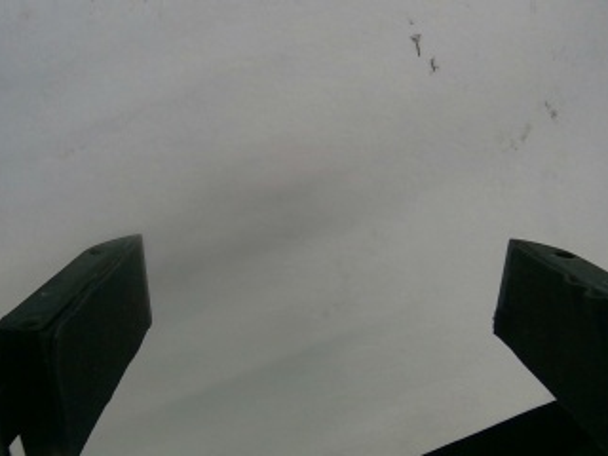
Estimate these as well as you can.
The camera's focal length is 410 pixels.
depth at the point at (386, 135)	15.7 centimeters
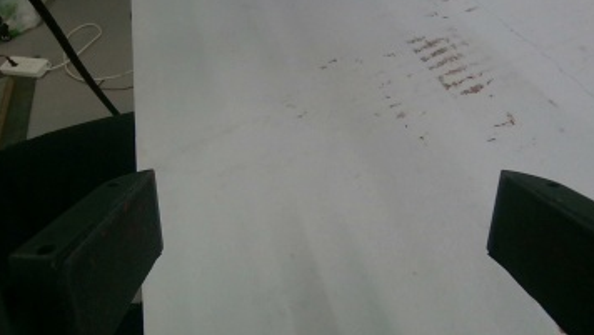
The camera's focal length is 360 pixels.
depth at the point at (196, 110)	27.9 centimeters
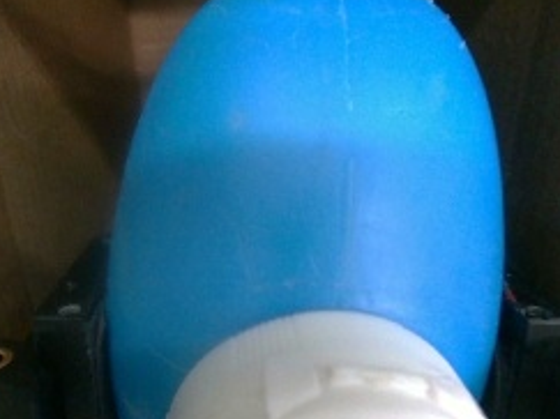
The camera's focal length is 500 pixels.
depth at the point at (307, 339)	6.0 centimeters
